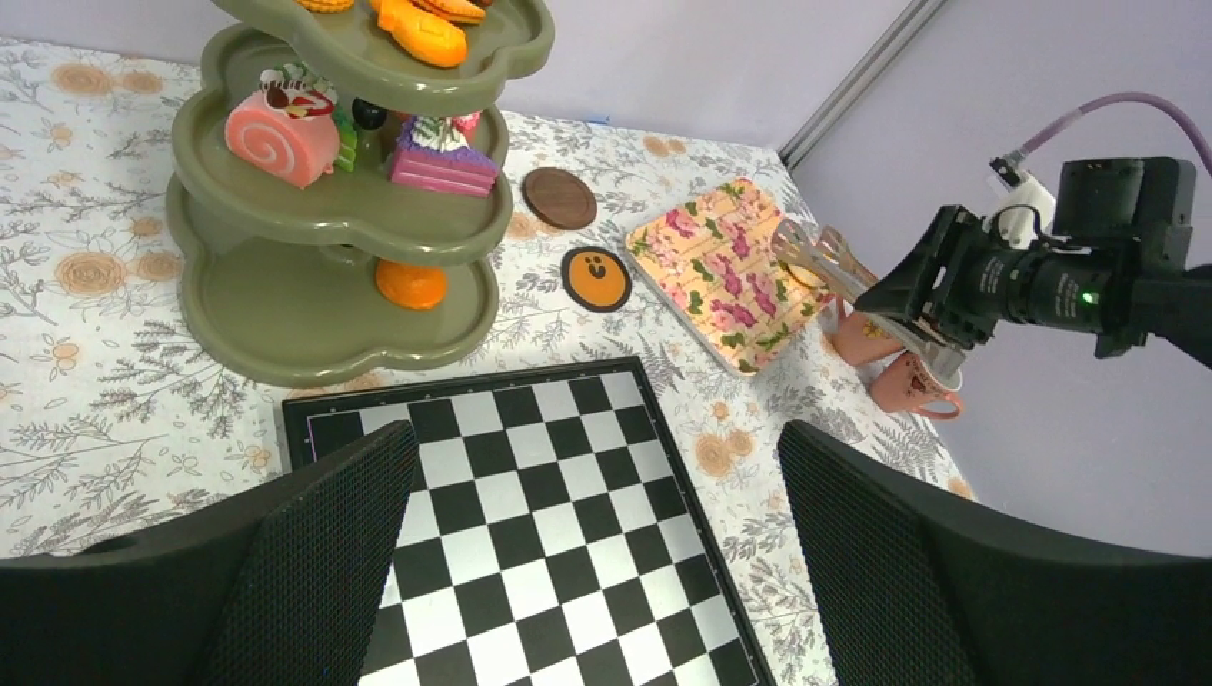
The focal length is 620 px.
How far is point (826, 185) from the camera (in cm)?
98.1
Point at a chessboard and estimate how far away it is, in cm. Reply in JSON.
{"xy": [562, 585], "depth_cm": 45.4}
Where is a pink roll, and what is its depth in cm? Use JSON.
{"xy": [292, 146], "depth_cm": 37.1}
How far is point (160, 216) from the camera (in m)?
0.48
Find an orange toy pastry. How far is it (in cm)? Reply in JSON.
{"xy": [410, 285], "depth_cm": 51.9}
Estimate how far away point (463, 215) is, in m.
0.44
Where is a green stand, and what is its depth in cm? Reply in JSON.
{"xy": [287, 313], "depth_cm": 48.2}
